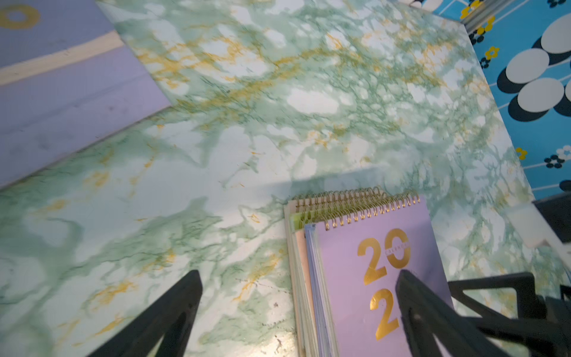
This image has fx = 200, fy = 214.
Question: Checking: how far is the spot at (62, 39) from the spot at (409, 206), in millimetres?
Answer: 388 mm

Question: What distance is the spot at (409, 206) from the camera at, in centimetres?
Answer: 23.0 cm

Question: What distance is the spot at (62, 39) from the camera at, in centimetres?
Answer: 19.0 cm

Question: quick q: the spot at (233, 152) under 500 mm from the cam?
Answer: Yes

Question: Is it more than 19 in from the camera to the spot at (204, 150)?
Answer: No

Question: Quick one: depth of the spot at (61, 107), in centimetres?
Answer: 18.5 cm

